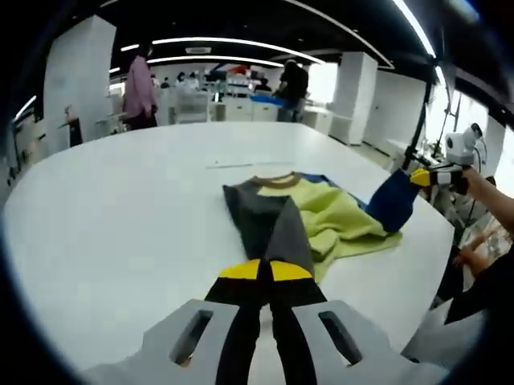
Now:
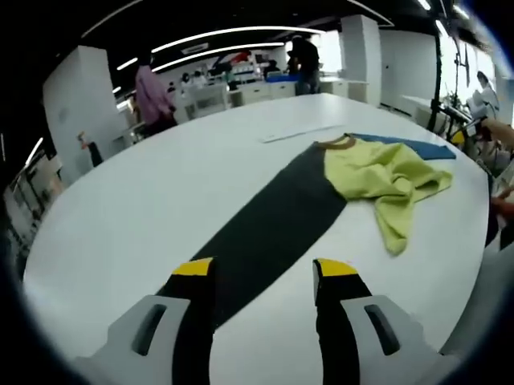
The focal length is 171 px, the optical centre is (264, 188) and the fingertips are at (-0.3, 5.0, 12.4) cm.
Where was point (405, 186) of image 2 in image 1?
[327, 241]
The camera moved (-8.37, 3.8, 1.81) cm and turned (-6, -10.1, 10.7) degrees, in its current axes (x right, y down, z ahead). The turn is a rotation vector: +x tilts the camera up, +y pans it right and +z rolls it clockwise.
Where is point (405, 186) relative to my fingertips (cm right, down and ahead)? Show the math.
Same point in image 1: (327, 241)
Lens distortion: too large to triangulate
Estimated depth ≈ 21.6 cm
Right of the camera ≈ 24.1 cm
Down from the camera ≈ -0.4 cm
Offset = (right, down, depth) − fingertips = (24.1, -0.4, 21.6) − (-0.3, 5.0, 12.4) = (24.4, -5.4, 9.2) cm
Would closing now pinch that exact spot? no
